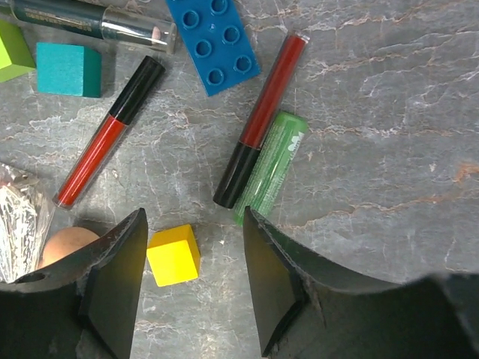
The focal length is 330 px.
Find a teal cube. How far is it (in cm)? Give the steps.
Pixel: (69, 70)
Opposite edges: (36, 67), (101, 72)
Size in the image = √((101 - 36)² + (72 - 67)²) = 65 px
Real size ≈ 3.4 cm
Distance = focal length × real size / size in the image = 330 × 3.4 / 65 = 17.3 cm
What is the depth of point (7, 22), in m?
0.174
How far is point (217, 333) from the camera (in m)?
0.224
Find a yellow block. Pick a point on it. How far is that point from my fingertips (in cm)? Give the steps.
Where the fingertips would meet: pixel (194, 216), depth ≈ 15.0 cm
Yellow block: pixel (173, 254), depth ≈ 18.4 cm
Ahead = object depth - fingertip depth = 18.4 - 15.0 = 3.4 cm
Right of the fingertips ≈ -1.3 cm
Down from the fingertips ≈ 2.6 cm
Total distance = √(ahead² + right² + down²) = √(3.4² + (-1.3)² + 2.6²) = 4.5 cm
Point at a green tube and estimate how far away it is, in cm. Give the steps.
Pixel: (271, 167)
Opposite edges: (255, 164), (284, 177)
Size in the image = √((284 - 255)² + (177 - 164)²) = 32 px
Real size ≈ 1.7 cm
Distance = focal length × real size / size in the image = 330 × 1.7 / 32 = 17.5 cm
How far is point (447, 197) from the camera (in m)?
0.194
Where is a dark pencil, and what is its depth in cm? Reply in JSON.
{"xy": [91, 19], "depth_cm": 16.7}
